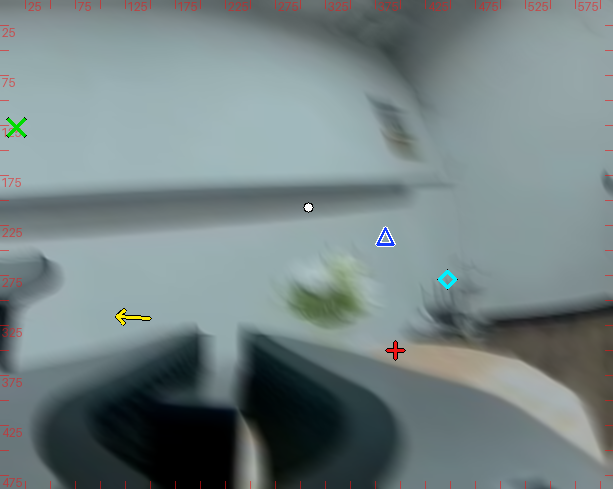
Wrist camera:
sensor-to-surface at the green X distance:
64 cm
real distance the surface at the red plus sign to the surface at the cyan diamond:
180 cm
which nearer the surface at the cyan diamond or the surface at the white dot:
the surface at the white dot
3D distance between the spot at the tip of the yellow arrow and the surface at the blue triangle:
175 cm
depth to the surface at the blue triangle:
199 cm
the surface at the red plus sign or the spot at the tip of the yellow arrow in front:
the surface at the red plus sign
